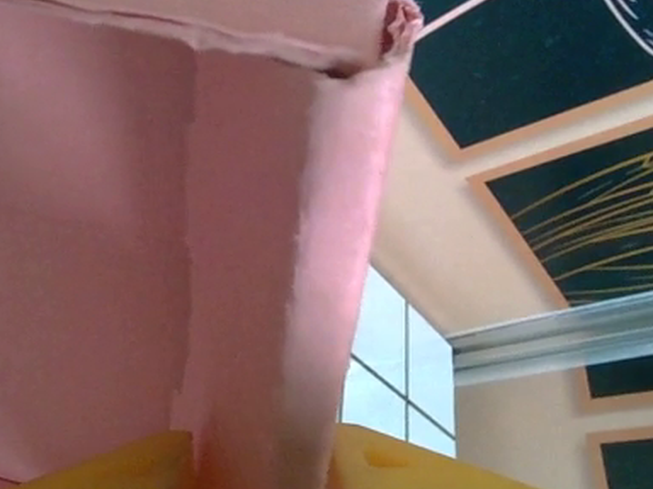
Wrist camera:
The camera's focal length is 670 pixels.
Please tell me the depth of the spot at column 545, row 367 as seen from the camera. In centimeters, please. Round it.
71 cm.
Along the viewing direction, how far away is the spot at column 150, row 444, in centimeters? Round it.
8 cm.
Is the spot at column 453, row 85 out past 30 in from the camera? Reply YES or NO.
NO.
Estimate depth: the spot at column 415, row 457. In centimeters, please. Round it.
8 cm.
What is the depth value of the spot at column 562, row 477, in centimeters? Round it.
65 cm.
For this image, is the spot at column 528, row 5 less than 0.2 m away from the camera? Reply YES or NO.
NO.
